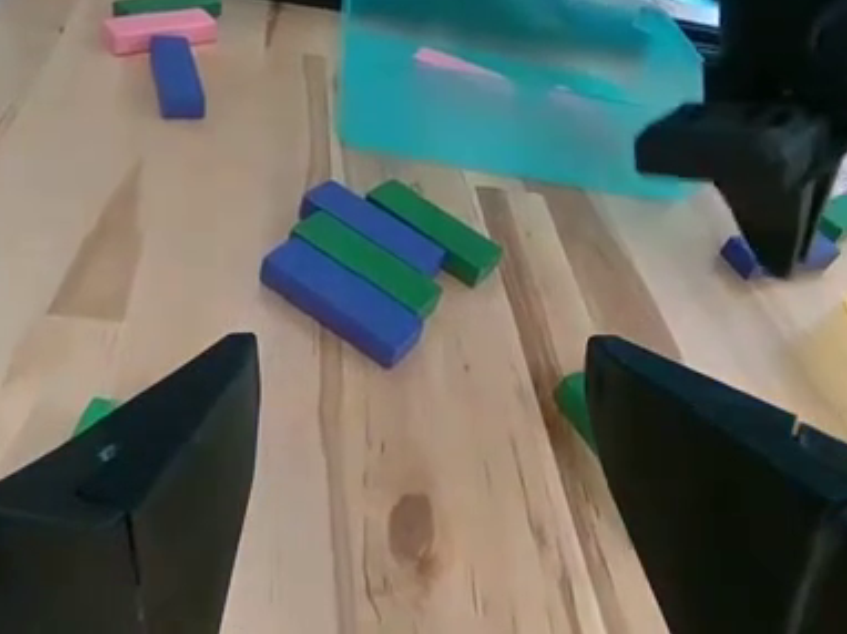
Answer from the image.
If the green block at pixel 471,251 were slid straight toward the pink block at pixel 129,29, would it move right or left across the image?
Left.
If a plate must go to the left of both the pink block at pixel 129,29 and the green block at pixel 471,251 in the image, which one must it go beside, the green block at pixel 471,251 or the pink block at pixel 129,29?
The pink block.
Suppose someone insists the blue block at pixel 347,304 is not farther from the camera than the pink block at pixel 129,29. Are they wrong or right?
Right.
